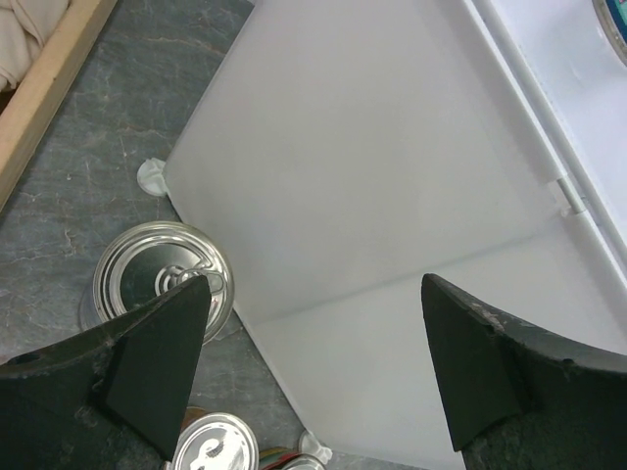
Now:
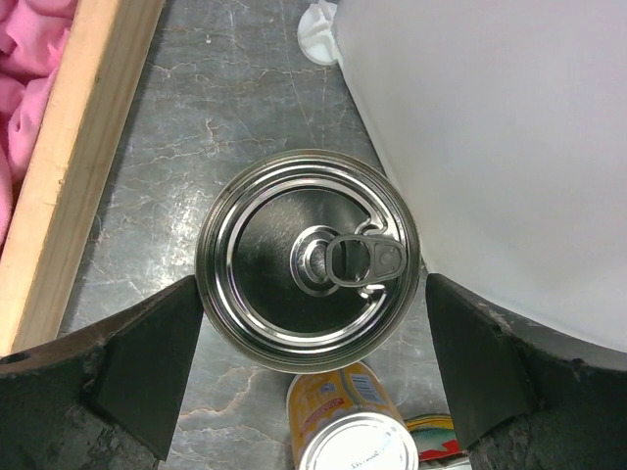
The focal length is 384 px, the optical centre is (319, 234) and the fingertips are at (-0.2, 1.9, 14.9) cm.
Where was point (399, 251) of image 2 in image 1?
[221, 278]
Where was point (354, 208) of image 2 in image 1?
[192, 255]
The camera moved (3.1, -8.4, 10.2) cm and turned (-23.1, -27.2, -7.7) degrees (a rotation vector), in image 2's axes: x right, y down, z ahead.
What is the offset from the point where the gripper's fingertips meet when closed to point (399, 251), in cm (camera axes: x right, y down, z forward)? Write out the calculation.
Match in image 1: (221, 278)
Lens distortion: small
Without the rotation = (221, 278) rotated by (23.1, 27.2, 7.7) degrees = (415, 116)
Shift in y = 116 − 251 = -135 px
Pixels from centre = 116 − 234 = -118 px
Depth = (focal length × move down − pixels from centre × move ahead) ÷ shift = (384 × (-8.4) − (-118) × 10.2) ÷ (-135) = (-3225.6 − (-1203.6)) ÷ (-135) = -2022 ÷ (-135) = 15.0 cm
Right of the camera = (x − centre x) × depth ÷ focal length = (399 − 319) × 15.0 ÷ 384 = 3.1 cm
Down from the camera = (y − centre y) × depth ÷ focal length = (251 − 234) × 15.0 ÷ 384 = 0.7 cm
From the fingertips = (right, down, depth) − fingertips = (3.1, 0.7, 15.0) − (-0.2, 1.9, 14.9) = (3.3, -1.2, 0.1) cm
Is that point where the fingertips would close? maybe
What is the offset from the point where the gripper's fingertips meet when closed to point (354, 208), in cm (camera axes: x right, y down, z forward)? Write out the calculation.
Match in image 1: (192, 255)
Lens distortion: small
Without the rotation = (192, 255) rotated by (23.1, 27.2, 7.7) degrees = (388, 89)
Shift in y = 89 − 208 = -119 px
Pixels from centre = 89 − 234 = -145 px
Depth = (focal length × move down − pixels from centre × move ahead) ÷ shift = (384 × (-8.4) − (-145) × 10.2) ÷ (-119) = (-3225.6 − (-1479)) ÷ (-119) = -1746.6 ÷ (-119) = 14.7 cm
Right of the camera = (x − centre x) × depth ÷ focal length = (354 − 319) × 14.7 ÷ 384 = 1.3 cm
Down from the camera = (y − centre y) × depth ÷ focal length = (208 − 234) × 14.7 ÷ 384 = -1.0 cm
From the fingertips = (right, down, depth) − fingertips = (1.3, -1.0, 14.7) − (-0.2, 1.9, 14.9) = (1.5, -2.9, -0.2) cm
Is that point where the fingertips would close? no
